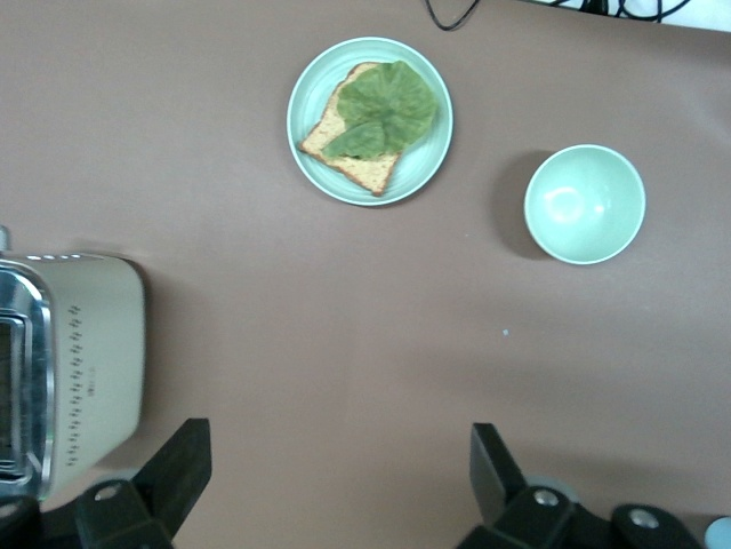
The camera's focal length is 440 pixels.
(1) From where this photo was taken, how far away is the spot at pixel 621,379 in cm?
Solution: 57.4 cm
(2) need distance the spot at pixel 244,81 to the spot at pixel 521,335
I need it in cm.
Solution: 48.2 cm
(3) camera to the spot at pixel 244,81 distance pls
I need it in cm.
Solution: 56.1 cm
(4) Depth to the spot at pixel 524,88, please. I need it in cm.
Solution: 55.0 cm
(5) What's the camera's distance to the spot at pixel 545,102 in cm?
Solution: 55.1 cm
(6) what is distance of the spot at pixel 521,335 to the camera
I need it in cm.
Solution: 57.4 cm
